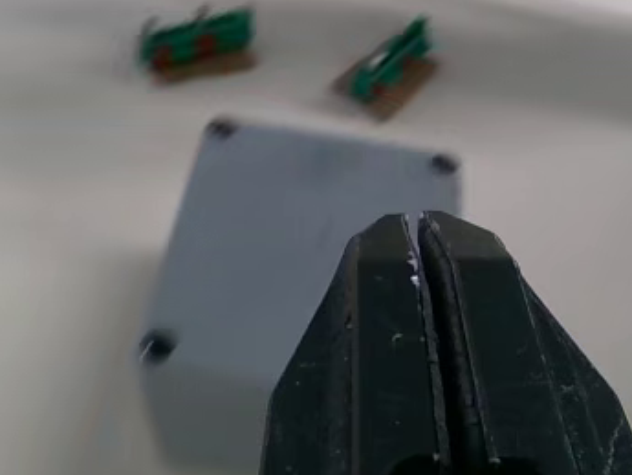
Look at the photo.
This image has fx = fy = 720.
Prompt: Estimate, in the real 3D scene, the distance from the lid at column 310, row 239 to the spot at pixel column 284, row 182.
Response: Approximately 2.2 cm.

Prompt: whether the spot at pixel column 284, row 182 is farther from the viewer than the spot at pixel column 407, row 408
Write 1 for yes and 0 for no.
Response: 1

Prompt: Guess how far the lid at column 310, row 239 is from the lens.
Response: Approximately 18.0 cm.

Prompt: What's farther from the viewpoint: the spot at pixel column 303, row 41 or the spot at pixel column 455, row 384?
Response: The spot at pixel column 303, row 41.

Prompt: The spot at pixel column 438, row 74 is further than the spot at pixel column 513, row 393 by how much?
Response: Approximately 24.1 cm.

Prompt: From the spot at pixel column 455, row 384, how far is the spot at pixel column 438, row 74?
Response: Approximately 25.5 cm.

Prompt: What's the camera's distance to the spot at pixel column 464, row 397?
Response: Approximately 6.3 cm.

